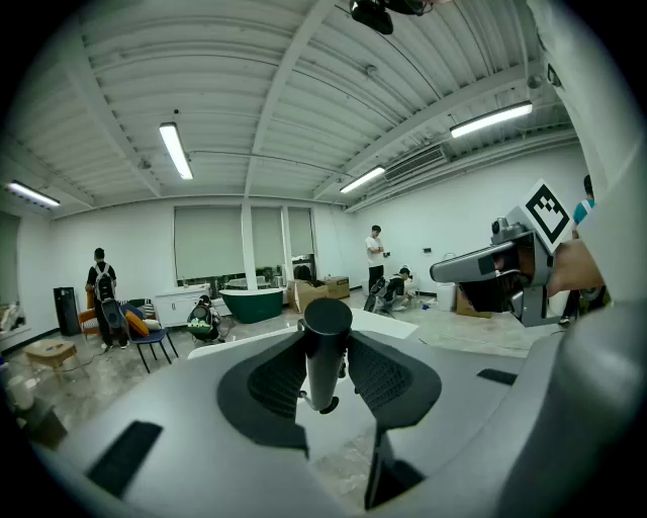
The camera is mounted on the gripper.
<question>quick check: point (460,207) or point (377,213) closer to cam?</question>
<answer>It looks like point (460,207) is nearer.</answer>
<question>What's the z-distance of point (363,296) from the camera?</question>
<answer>The camera is 3.66 m from point (363,296).</answer>
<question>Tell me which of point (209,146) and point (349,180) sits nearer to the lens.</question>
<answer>Point (209,146) sits closer.</answer>
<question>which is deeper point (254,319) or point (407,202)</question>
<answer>The more distant is point (407,202).</answer>
